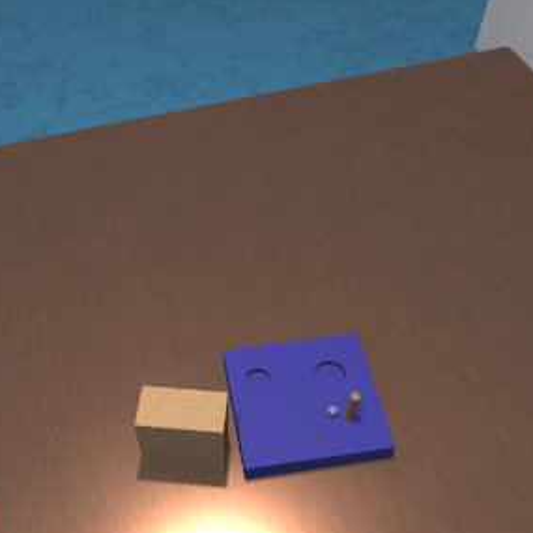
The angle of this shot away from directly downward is 42°.
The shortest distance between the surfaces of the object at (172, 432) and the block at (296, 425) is 9mm.
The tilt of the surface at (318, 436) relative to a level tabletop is 0°.
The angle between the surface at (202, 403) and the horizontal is 0°.
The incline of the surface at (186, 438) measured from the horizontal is 89°.
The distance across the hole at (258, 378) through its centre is 26mm.
